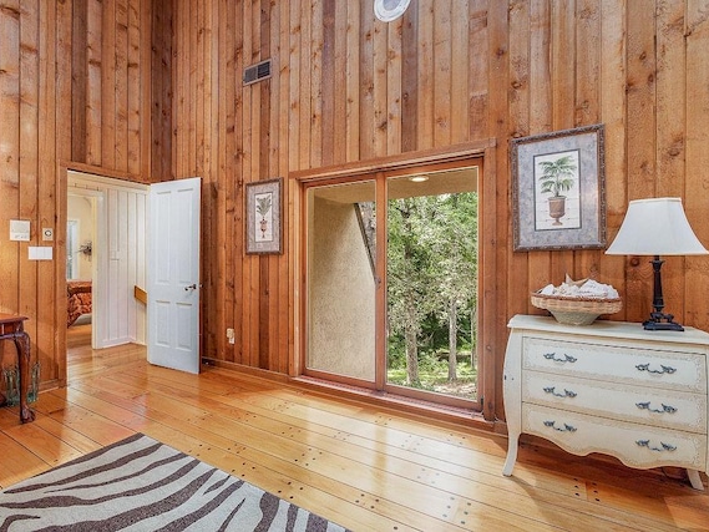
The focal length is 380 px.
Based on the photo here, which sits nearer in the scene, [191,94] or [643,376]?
[643,376]

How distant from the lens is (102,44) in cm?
384

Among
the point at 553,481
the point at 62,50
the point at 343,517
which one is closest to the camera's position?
the point at 343,517

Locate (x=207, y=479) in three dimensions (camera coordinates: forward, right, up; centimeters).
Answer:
(205, -81, -117)

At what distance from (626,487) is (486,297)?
1274 millimetres

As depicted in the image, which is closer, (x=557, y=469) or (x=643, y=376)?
(x=643, y=376)

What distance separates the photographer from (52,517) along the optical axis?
1.74 meters

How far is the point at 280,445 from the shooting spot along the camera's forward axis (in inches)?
96.1

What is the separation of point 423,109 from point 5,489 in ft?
11.3

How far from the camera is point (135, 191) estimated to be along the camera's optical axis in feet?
17.8

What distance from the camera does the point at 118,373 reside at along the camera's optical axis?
3966 mm

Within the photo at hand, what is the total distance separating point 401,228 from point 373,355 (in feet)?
3.81

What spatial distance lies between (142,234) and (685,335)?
605 centimetres

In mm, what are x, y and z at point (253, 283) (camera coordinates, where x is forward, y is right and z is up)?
(3833, -1032, -178)

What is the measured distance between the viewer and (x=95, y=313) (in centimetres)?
507

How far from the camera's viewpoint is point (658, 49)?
2.18m

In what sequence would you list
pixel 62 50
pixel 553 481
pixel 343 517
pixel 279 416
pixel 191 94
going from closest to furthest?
pixel 343 517 < pixel 553 481 < pixel 279 416 < pixel 62 50 < pixel 191 94

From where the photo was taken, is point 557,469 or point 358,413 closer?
point 557,469

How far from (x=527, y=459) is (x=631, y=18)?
270 cm

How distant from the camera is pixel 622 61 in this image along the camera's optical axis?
88.8 inches

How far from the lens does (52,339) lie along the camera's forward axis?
3497mm

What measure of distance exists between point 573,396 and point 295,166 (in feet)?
9.24

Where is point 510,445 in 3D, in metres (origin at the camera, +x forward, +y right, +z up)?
(2.13, 0.88, -1.01)
